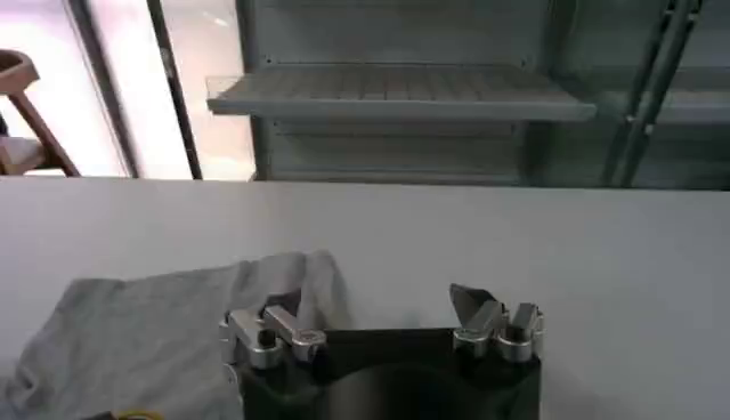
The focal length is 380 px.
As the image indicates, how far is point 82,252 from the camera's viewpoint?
0.283m

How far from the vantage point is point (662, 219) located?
32.4 centimetres

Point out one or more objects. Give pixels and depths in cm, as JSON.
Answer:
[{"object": "grey sleeve", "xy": [148, 330], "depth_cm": 22.1}]

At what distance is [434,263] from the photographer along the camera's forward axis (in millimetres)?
274

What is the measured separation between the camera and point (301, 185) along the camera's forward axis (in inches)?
14.82

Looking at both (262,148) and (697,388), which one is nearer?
(697,388)

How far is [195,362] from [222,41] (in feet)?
4.656

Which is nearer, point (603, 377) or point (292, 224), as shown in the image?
point (603, 377)

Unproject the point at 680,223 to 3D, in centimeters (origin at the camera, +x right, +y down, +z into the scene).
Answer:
(26.6, 0.5, 31.9)

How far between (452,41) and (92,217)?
1082 millimetres

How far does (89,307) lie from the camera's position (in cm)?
23.6

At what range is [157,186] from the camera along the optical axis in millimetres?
377

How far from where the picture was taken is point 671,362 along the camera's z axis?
0.202 m

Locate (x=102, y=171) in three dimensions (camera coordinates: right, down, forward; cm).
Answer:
(-123.1, -20.9, 172.2)

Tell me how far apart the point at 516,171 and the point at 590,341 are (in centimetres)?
117.0

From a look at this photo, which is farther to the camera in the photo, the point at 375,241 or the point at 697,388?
the point at 375,241

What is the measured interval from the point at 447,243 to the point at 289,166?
1144mm

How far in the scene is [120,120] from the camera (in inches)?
61.89
